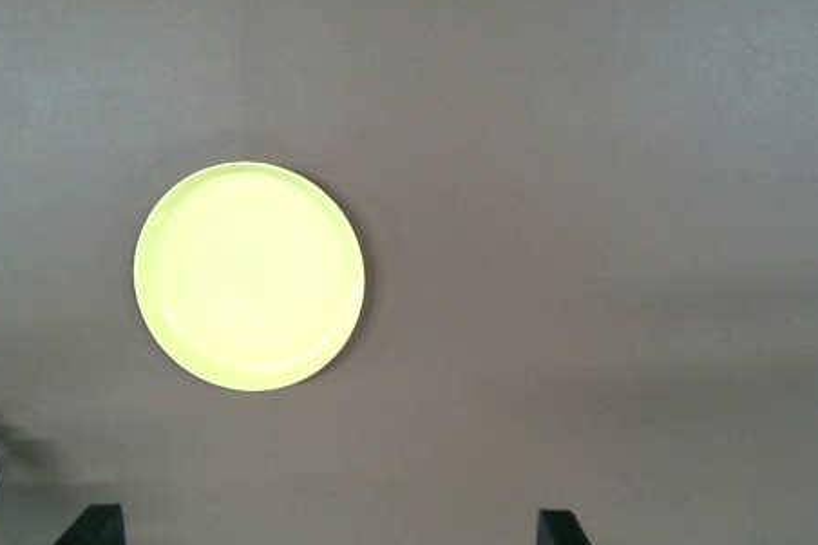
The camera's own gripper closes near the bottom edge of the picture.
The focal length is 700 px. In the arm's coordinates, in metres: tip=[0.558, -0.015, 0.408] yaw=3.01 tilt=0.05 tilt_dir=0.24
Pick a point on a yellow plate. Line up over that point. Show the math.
Yellow plate: at (248, 261)
Going straight down, the gripper lands at: (391, 278)
Offset right in the picture ≈ -0.114 m
Offset up in the picture ≈ 0.015 m
Picture right, in the arm's axes = (cos(yaw), sin(yaw)) = (cos(3.01), sin(3.01)) = (-0.991, 0.131)
Picture up, in the arm's axes = (-sin(yaw), cos(yaw)) = (-0.131, -0.991)
Move = offset right × picture right + offset up × picture up = -0.114 × (-0.991, 0.131) + 0.015 × (-0.131, -0.991) = (0.111, -0.030) m
Goal = tip + move = (0.558, -0.015) + (0.111, -0.030) = (0.669, -0.045) m
Distance to move = √(0.111² + (-0.030)²) = 0.115 m
Lined up before moving (within 0.02 m)? 0.115 ≥ 0.02, so no
